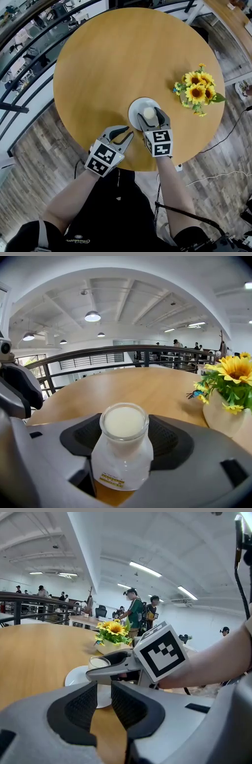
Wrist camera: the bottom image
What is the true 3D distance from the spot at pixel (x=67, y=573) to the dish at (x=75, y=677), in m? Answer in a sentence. In the real scene, the spot at pixel (x=67, y=573) and the dish at (x=75, y=677) are separated by 6.28 metres, point to point.
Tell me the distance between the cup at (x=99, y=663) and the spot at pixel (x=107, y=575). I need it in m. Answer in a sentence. The spot at pixel (x=107, y=575) lies at a distance from the cup at (x=99, y=663) of about 6.14 metres.
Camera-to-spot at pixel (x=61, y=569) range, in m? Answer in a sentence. The distance from the camera to the spot at pixel (x=61, y=569) comes out to 3.56 metres.
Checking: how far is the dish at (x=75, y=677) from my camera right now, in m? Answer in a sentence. The distance between the lens and the dish at (x=75, y=677) is 0.20 metres.
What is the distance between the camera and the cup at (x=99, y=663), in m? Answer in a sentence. The cup at (x=99, y=663) appears at a camera distance of 0.20 metres.
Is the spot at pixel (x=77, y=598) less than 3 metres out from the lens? no
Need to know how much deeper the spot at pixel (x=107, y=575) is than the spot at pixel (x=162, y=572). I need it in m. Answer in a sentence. From the viewpoint, the spot at pixel (x=107, y=575) is farther than the spot at pixel (x=162, y=572) by approximately 1.15 metres.
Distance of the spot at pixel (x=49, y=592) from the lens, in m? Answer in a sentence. The distance between the lens and the spot at pixel (x=49, y=592) is 4.02 metres.
